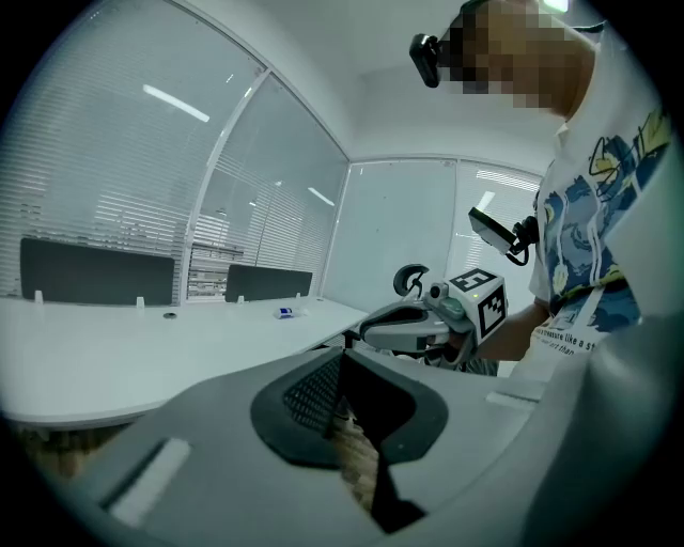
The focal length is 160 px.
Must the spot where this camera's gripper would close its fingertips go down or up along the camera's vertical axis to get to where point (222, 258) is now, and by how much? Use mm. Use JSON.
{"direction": "up", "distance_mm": 122}

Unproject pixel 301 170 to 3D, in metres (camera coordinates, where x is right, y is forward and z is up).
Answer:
(-0.319, 1.141, 0.789)

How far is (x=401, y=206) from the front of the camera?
1.32 meters

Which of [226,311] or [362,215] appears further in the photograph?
[362,215]

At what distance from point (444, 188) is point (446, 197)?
0.277 ft

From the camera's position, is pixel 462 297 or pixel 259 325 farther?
pixel 259 325

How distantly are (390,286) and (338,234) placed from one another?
727 mm

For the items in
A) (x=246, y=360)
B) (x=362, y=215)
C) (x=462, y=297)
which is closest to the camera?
(x=462, y=297)

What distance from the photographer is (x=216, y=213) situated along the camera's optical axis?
720 millimetres

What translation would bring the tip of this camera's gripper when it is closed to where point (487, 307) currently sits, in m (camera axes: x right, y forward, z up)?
(0.157, 0.035, 0.011)

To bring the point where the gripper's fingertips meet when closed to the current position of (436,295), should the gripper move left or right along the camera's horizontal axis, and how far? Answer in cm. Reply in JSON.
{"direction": "right", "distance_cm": 11.8}

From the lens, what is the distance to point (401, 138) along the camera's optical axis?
135.2 cm

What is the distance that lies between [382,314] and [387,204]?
1.40 m

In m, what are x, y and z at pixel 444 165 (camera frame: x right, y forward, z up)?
(0.910, 1.158, 0.942)

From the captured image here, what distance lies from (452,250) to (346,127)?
165.7 centimetres

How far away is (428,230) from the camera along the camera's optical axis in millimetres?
1209

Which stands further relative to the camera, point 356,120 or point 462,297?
point 356,120

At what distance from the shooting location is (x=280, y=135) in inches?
35.19

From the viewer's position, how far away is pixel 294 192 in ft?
3.73

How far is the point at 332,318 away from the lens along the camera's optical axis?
3.534ft

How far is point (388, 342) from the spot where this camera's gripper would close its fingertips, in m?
0.08

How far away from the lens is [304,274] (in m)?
1.38

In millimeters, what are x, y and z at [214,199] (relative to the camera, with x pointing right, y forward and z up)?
(-683, 690, 379)

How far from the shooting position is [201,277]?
0.71m

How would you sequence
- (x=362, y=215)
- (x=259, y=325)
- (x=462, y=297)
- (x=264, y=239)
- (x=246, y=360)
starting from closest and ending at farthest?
(x=462, y=297), (x=246, y=360), (x=259, y=325), (x=264, y=239), (x=362, y=215)

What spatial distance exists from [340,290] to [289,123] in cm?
146.6

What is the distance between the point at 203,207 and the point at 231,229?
19.7cm
